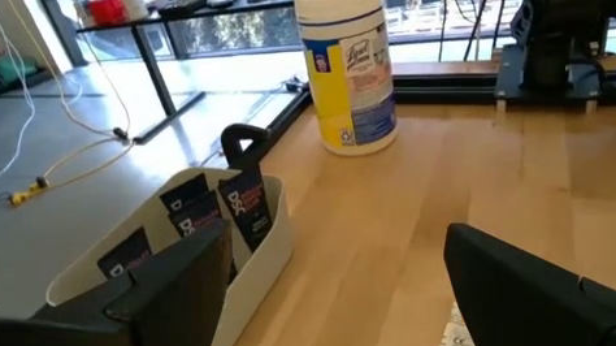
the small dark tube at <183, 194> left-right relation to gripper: left
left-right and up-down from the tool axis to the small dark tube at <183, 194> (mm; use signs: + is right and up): -118, -104
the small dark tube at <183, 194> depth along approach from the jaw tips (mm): 263
